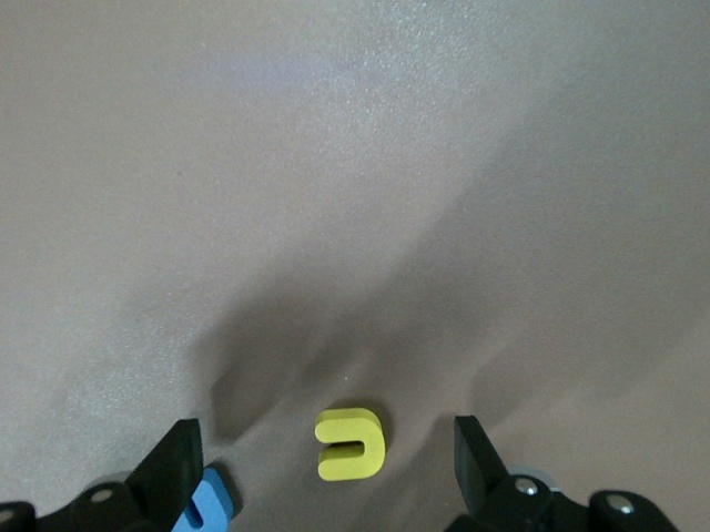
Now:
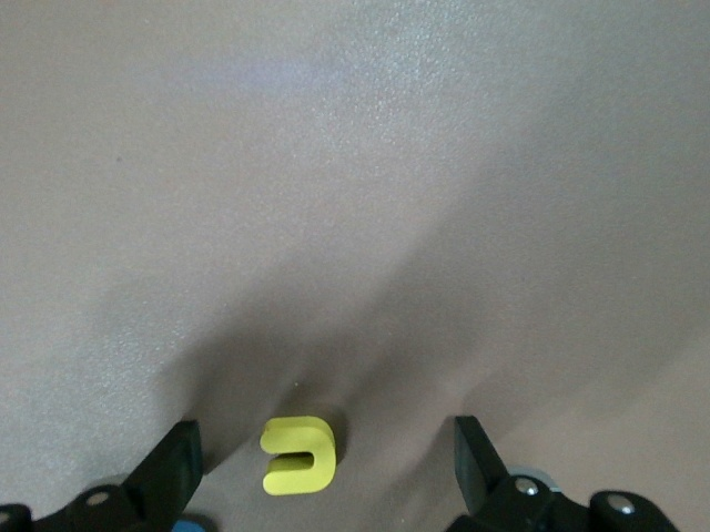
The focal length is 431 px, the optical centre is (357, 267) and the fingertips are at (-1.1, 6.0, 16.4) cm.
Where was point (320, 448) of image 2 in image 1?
[371, 437]
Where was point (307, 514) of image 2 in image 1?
[358, 498]
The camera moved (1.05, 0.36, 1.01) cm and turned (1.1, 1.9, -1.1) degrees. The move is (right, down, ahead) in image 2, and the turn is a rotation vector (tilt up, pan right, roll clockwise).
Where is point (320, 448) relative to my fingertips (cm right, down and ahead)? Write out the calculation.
Match in image 1: (371, 437)
Lens distortion: small
Corrected for the turn = (371, 437) rotated by (-1.1, -1.9, 1.1) degrees = (353, 447)
Shift in x = 353 − 320 = 33 px
Pixels from centre = 353 − 357 = -4 px
Depth = (focal length × move right − pixels from centre × move ahead) / shift = (431 × 1.05 − (-4) × 1.01) / 33 = (452.55 − (-4.04)) / 33 = 456.59 / 33 = 13.8 cm
Right of the camera = (x − centre x) × depth / focal length = (320 − 357) × 13.8 / 431 = -1.2 cm
Down from the camera = (y − centre y) × depth / focal length = (448 − 267) × 13.8 / 431 = 5.8 cm
From the fingertips = (right, down, depth) − fingertips = (-1.2, 5.8, 13.8) − (-1.1, 6.0, 16.4) = (-0.1, -0.2, -2.6) cm
Between the fingers? maybe
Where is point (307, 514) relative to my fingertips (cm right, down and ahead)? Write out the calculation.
Match in image 1: (358, 498)
Lens distortion: small
Corrected for the turn = (358, 498) rotated by (-1.1, -1.9, 1.1) degrees = (339, 509)
Shift in x = 339 − 307 = 32 px
Pixels from centre = 339 − 357 = -18 px
Depth = (focal length × move right − pixels from centre × move ahead) / shift = (431 × 1.05 − (-18) × 1.01) / 32 = (452.55 − (-18.18)) / 32 = 470.73 / 32 = 14.7 cm
Right of the camera = (x − centre x) × depth / focal length = (307 − 357) × 14.7 / 431 = -1.7 cm
Down from the camera = (y − centre y) × depth / focal length = (514 − 267) × 14.7 / 431 = 8.4 cm
From the fingertips = (right, down, depth) − fingertips = (-1.7, 8.4, 14.7) − (-1.1, 6.0, 16.4) = (-0.6, 2.4, -1.7) cm
Between the fingers? no
